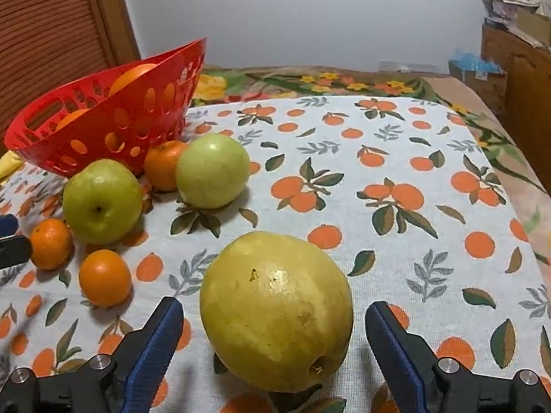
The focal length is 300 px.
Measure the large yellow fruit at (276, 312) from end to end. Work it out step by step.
True size ≈ 5.5 cm
Opposite edges: (223, 366), (331, 258)
Size in pixels = √((331 - 223)² + (366 - 258)²) = 153 px
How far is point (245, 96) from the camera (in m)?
1.149
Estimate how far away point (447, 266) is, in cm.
15.1
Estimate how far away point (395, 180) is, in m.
0.213
